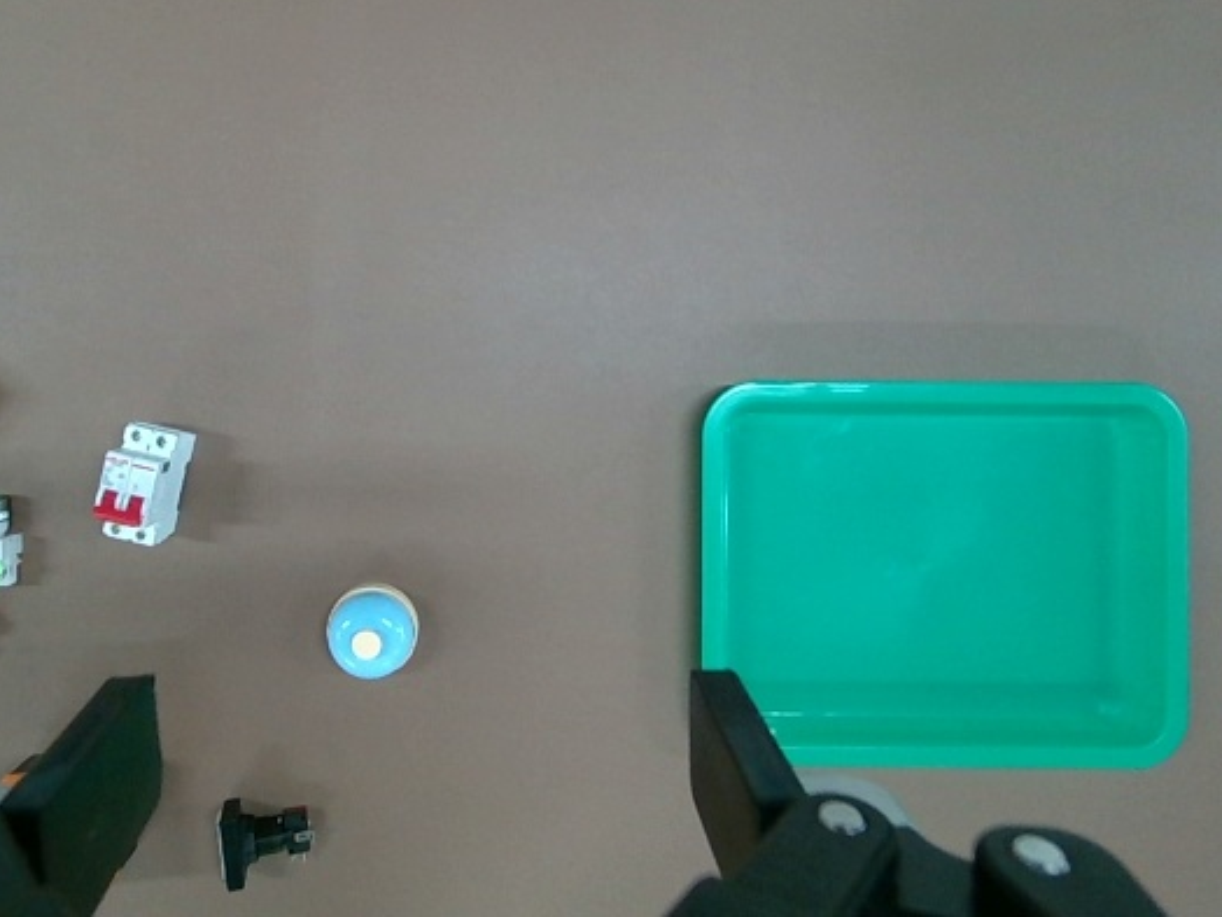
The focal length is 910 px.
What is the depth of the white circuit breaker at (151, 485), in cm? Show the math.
Actual size: about 5.5 cm
Opposite edges: (100, 473), (180, 492)
Size in pixels = sqrt((180 - 100)^2 + (492 - 473)^2) = 82 px
Distance from the camera = focal length * actual size / size in pixels = 910 * 5.5 / 82 = 61.0 cm
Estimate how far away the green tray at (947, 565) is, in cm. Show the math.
Actual size: about 26.5 cm
Opposite edges: (944, 383), (944, 764)
Size in pixels = 764 - 383 = 381 px
Distance from the camera = focal length * actual size / size in pixels = 910 * 26.5 / 381 = 63.3 cm
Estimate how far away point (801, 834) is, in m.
0.102
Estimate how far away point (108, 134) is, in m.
0.653
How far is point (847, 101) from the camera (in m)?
0.646
